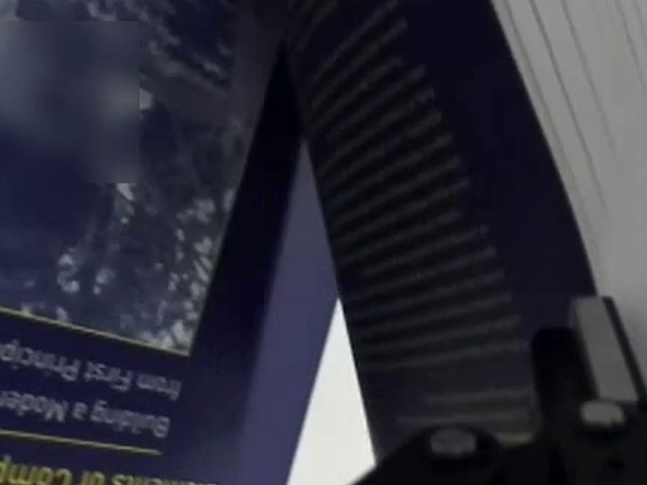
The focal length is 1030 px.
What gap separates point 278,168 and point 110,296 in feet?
0.248

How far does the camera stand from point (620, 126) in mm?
158

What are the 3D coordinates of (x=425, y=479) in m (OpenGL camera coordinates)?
(0.012, -0.027, -0.115)

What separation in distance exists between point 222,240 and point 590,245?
19.8 cm

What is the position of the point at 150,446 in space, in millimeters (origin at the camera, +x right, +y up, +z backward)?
(-52, -64, -331)

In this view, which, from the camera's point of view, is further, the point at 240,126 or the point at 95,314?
the point at 240,126

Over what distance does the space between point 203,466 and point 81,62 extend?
0.138 meters

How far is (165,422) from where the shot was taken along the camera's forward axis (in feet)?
1.093

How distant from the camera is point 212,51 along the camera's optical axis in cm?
32.6

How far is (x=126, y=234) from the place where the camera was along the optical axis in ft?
1.023

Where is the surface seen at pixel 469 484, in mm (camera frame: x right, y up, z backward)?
(16, -27, -113)

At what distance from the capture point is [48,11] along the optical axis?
0.284 meters

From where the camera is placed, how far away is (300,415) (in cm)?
38.3

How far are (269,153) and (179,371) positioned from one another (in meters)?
0.077

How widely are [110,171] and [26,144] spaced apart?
1.10 inches

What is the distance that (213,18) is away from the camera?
325mm

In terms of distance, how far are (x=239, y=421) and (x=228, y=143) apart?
3.77 inches

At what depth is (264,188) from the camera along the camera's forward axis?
0.351 meters

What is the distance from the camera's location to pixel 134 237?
31.4 centimetres
